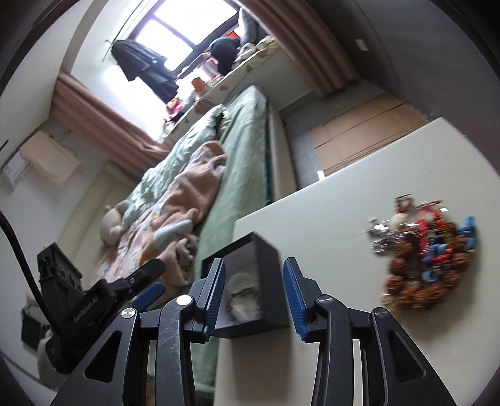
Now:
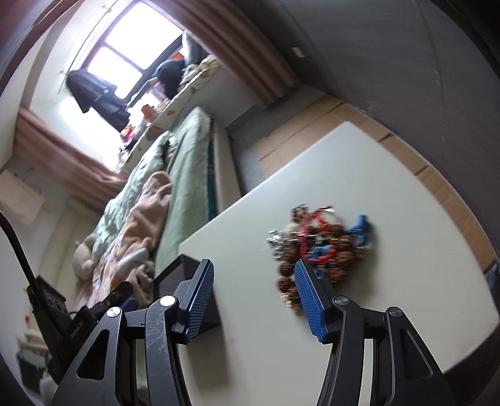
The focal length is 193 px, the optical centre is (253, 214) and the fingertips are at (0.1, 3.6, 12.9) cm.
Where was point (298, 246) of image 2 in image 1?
[415, 241]
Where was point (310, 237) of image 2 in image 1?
[427, 232]
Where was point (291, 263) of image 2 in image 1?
[406, 259]
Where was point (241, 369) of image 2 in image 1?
[311, 382]
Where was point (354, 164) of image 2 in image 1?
[455, 161]
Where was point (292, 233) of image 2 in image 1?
[401, 225]
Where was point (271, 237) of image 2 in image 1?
[371, 227]
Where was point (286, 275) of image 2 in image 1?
[397, 274]
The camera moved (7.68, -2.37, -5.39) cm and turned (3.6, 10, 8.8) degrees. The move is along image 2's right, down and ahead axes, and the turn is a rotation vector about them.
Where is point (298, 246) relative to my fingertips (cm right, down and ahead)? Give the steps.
Match in image 1: (415, 241)
Lens distortion: too large to triangulate
Depth ~ 20.8 cm
Right of the camera ~ 5.1 cm
Down from the camera ~ 3.6 cm
From the fingertips = (right, down, depth) - fingertips = (5.1, 3.6, 20.8) - (0.1, 3.6, 12.9) = (5.0, 0.0, 7.9) cm
Between the fingers? no
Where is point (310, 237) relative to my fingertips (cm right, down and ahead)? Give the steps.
Match in image 1: (427, 232)
Lens distortion: too large to triangulate
Depth ~ 20.3 cm
Right of the camera ~ 6.3 cm
Down from the camera ~ 2.5 cm
From the fingertips = (right, down, depth) - fingertips = (6.3, 2.5, 20.3) - (0.1, 3.6, 12.9) = (6.2, -1.1, 7.4) cm
Between the fingers? no
